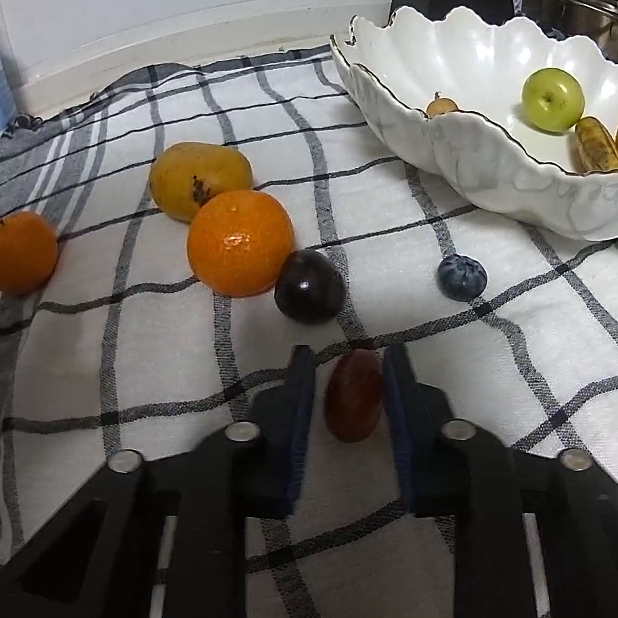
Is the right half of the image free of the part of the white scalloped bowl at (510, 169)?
No.
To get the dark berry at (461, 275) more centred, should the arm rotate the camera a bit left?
No.
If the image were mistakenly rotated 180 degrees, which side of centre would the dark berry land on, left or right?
Left.
